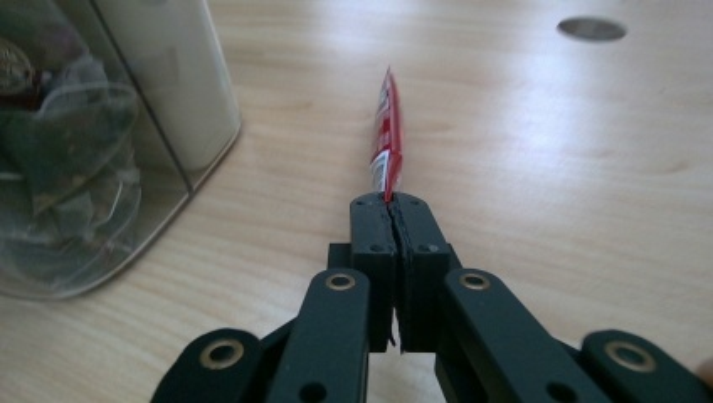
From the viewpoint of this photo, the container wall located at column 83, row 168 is 0.130 m away.
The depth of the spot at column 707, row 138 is 0.193 m.
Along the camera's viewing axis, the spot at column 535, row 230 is 0.160 m out.
